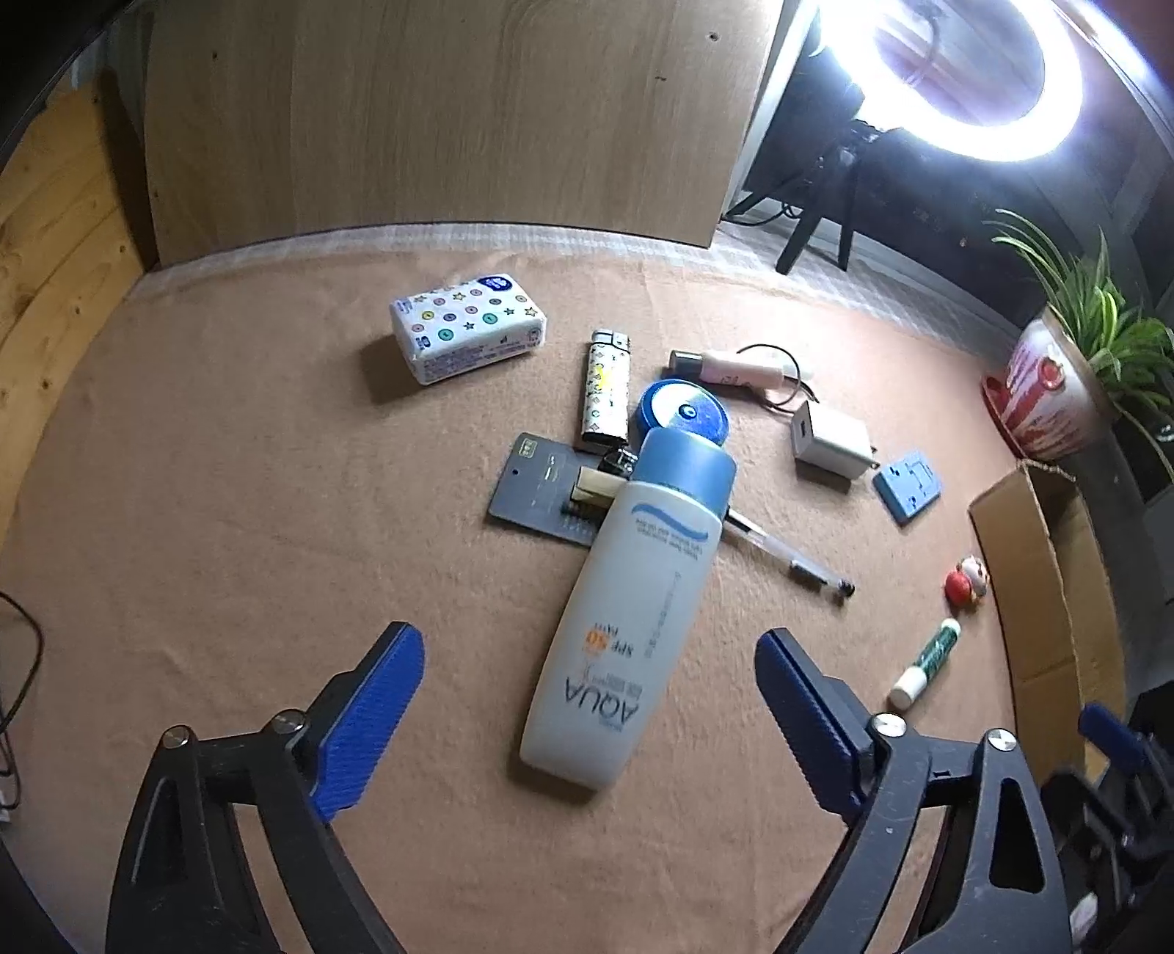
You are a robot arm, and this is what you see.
- How wide does the hand have to open to take the sunscreen bottle (centimetres)? No need to be exact.
- That'd be about 5cm.
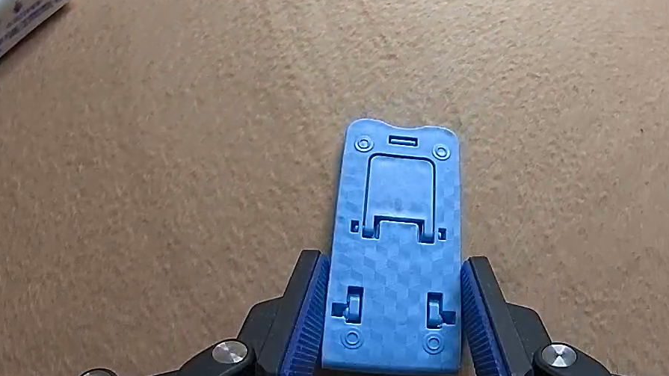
- How wide does the hand have to open to take the blue plastic phone stand (centimetres)? No need to be exact.
- That'd be about 4cm.
